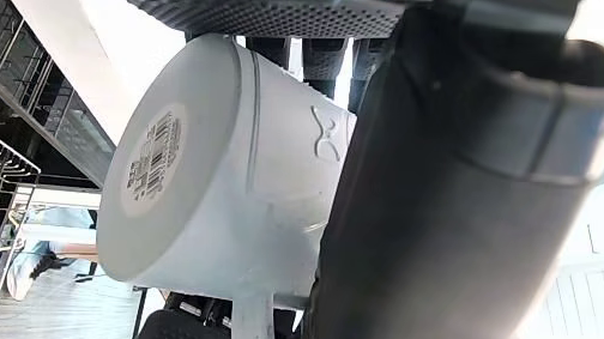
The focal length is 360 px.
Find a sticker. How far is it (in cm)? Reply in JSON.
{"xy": [156, 157], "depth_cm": 9.3}
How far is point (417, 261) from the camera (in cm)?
5.2
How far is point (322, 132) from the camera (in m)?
0.10
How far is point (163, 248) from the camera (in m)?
0.08
